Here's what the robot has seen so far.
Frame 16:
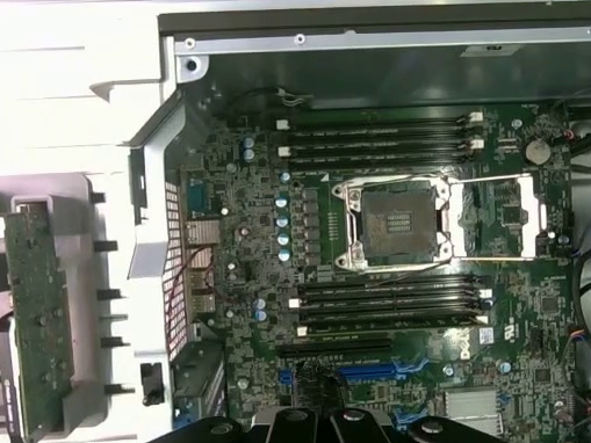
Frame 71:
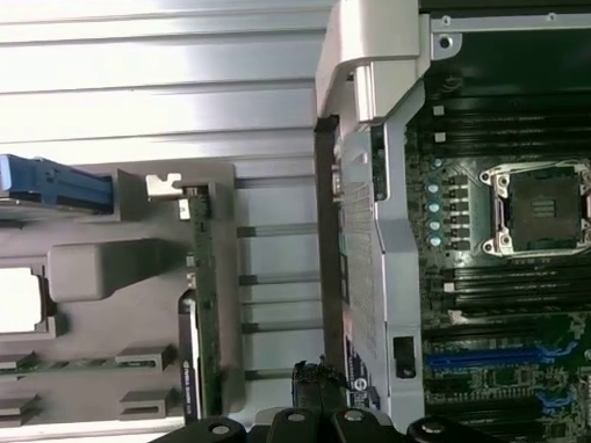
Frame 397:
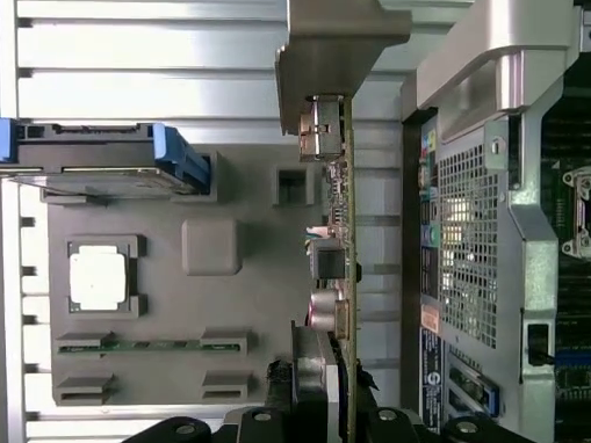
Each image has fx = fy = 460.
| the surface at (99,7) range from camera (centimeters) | 38 |
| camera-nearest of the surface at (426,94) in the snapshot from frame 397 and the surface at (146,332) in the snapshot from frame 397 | surface at (426,94) in the snapshot from frame 397 |
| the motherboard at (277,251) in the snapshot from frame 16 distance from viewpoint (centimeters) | 36 |
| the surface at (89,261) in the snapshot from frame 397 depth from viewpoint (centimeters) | 35 |
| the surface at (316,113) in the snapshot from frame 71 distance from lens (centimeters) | 33 |
